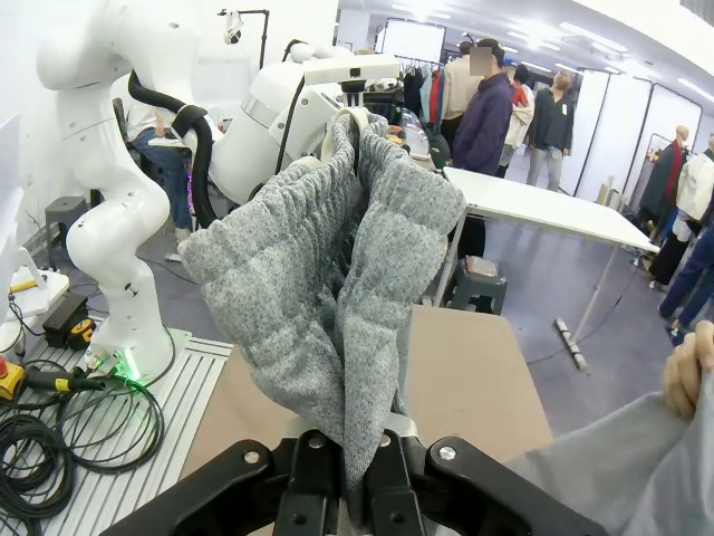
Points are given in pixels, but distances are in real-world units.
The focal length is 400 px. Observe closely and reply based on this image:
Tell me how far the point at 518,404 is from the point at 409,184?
706 mm

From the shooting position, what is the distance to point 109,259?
59.6cm

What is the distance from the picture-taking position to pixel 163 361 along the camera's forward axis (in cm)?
81.5

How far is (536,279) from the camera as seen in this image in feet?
9.769

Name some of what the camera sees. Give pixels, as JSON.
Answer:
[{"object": "pants", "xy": [325, 280]}]

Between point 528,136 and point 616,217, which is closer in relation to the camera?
point 616,217

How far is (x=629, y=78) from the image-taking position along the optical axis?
13.055 feet

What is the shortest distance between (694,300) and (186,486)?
3502 millimetres

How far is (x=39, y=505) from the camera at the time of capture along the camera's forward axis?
0.460 metres

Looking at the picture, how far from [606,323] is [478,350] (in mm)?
2324

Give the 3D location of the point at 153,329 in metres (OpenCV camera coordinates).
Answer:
(-0.424, 0.099, 0.770)

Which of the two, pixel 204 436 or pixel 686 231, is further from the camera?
pixel 686 231

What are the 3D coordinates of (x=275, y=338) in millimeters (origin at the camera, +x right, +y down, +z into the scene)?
(-20, 14, 96)

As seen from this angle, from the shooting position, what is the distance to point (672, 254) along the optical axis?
118.01 inches

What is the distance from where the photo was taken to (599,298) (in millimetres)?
2859

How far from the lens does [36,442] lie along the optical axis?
573mm

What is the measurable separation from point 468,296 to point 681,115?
13.001ft

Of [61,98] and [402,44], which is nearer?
[61,98]
